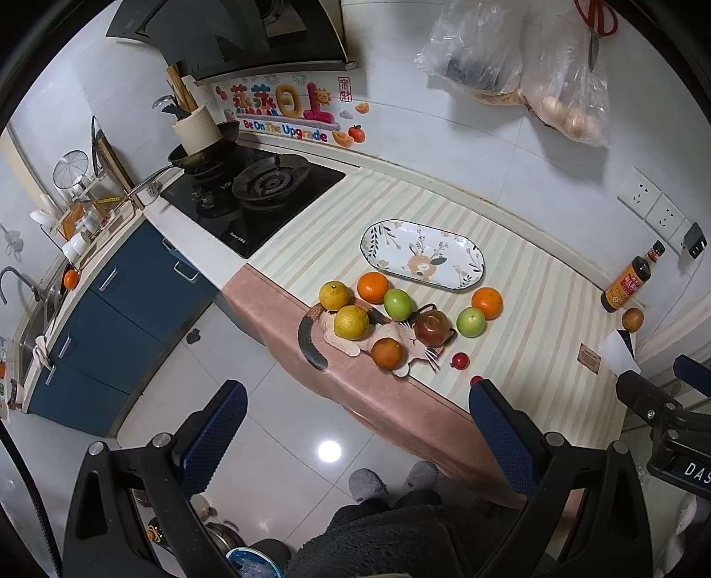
Q1. Which one would leave less free room on a small plate if set down on it, the empty oval patterned plate at pixel 422,255 or the reddish-brown apple at pixel 432,327?
A1. The empty oval patterned plate.

Q2. If the aim is to nudge the reddish-brown apple at pixel 432,327 so it ends up further from the gas hob at pixel 253,195, should the gripper contact the reddish-brown apple at pixel 432,327 on its left or right side from the camera's perspective?
A2. Left.

Q3. Suppose the gas hob at pixel 253,195 is pushed on its left side, camera view. Does it slide toward the brown fruit at pixel 386,353?
A3. Yes.

